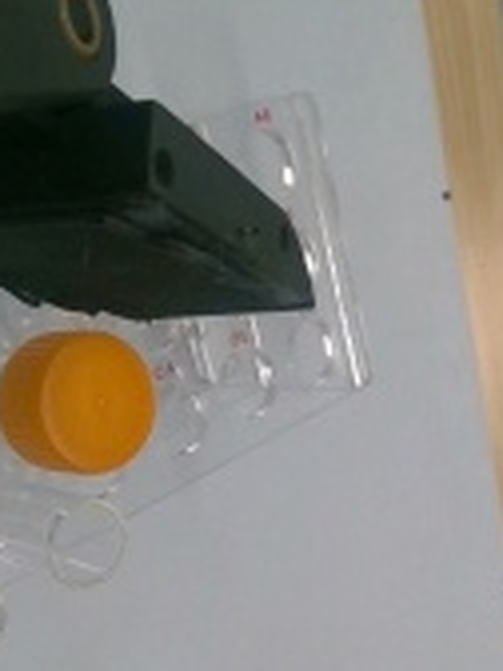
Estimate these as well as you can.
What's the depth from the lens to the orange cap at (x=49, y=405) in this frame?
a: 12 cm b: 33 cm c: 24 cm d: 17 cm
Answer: a
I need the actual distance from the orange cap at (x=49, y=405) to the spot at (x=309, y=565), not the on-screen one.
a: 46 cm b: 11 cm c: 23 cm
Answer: c
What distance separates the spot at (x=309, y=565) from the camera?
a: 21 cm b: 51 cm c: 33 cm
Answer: c
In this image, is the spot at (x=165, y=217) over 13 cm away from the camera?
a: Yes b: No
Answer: b
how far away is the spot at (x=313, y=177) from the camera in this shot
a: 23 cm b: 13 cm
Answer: a
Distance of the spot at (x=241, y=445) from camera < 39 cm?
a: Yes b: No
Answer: a
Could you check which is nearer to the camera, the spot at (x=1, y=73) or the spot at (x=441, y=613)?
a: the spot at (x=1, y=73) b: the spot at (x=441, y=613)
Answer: a
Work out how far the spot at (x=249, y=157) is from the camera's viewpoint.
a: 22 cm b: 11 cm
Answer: a
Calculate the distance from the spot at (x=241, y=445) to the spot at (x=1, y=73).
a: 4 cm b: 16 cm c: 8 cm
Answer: b
